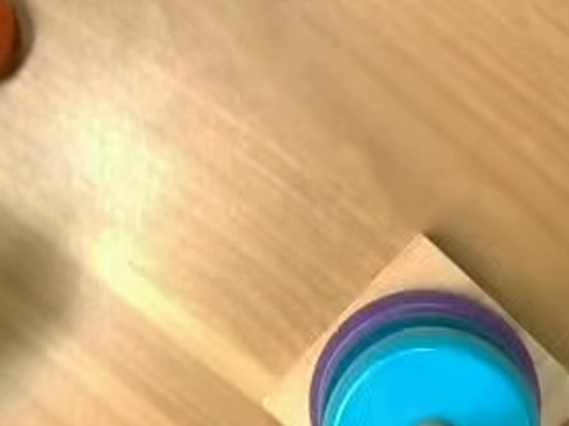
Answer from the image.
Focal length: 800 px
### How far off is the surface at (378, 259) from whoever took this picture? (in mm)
295 millimeters

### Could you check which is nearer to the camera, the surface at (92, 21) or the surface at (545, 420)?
The surface at (545, 420)

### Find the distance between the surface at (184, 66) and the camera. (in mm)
304 millimeters

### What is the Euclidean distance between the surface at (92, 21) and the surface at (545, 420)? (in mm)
221 millimeters

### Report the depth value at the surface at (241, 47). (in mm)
301 millimeters

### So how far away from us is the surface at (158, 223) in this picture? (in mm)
306 millimeters

